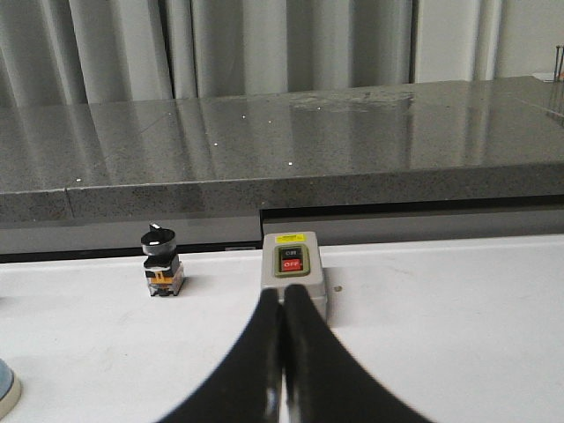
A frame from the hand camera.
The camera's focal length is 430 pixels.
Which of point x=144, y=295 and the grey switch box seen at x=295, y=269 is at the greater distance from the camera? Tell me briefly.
Point x=144, y=295, it's more distant.
